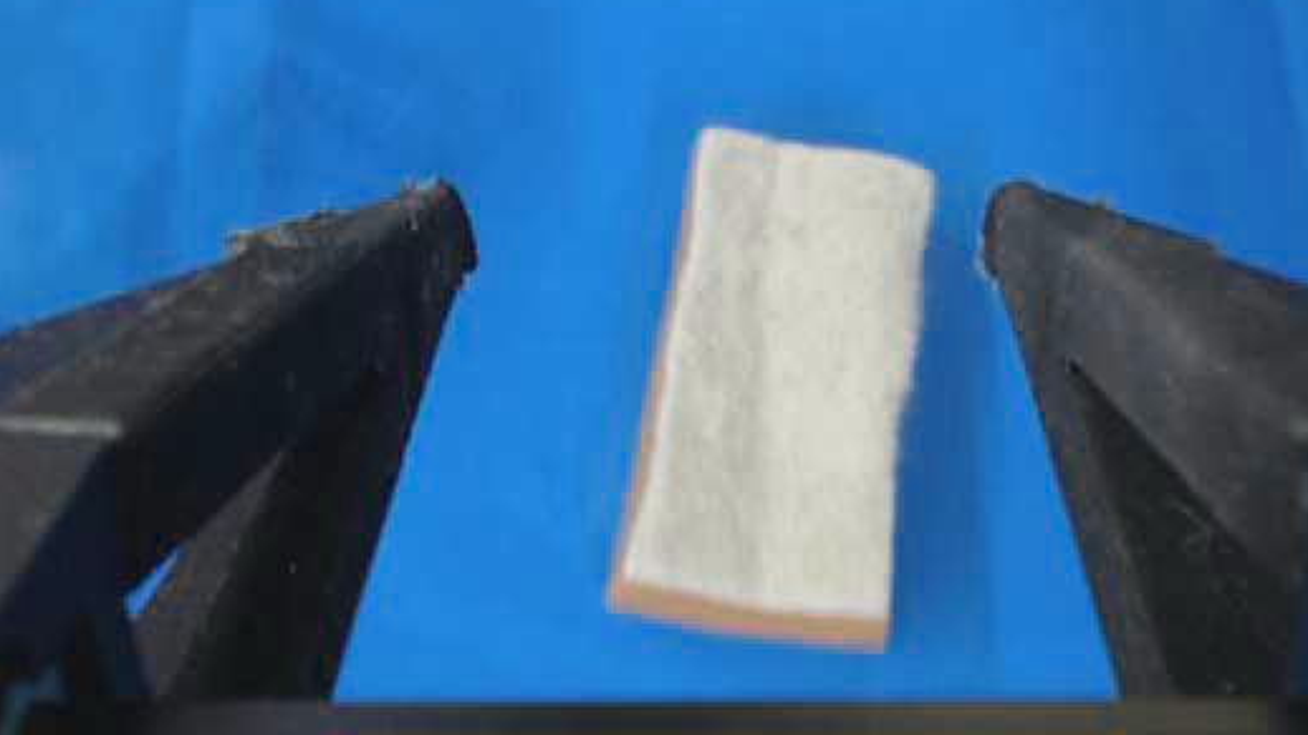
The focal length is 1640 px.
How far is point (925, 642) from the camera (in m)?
0.355
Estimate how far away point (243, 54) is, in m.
0.411
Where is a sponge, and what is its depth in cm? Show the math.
Pixel: (786, 385)
Edge pixels: (745, 634), (819, 144)
Size in pixels = sqrt((819 - 745)^2 + (634 - 144)^2) = 496 px
Real size ≈ 11.0 cm
Distance from the camera = focal length * real size / size in pixels = 1640 * 11.0 / 496 = 36.4 cm
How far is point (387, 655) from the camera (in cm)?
34.7
